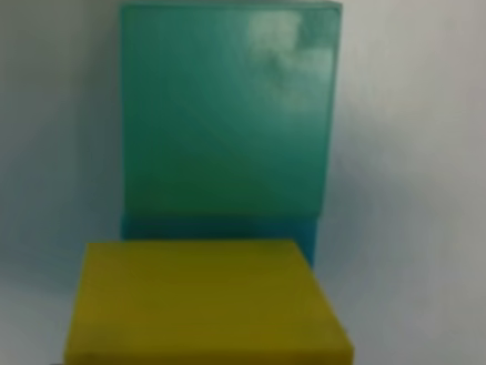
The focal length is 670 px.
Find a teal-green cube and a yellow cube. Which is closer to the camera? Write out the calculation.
Teal-green cube: pixel (228, 109), depth ~ 13.8 cm
Yellow cube: pixel (204, 364), depth ~ 10.0 cm
Compare the depths: 10.0 < 13.8
Answer: yellow cube
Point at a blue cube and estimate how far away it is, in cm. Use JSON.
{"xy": [216, 229], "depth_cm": 14.8}
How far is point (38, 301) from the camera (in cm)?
19.6
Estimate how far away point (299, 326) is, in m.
0.105
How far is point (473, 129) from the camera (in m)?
0.176
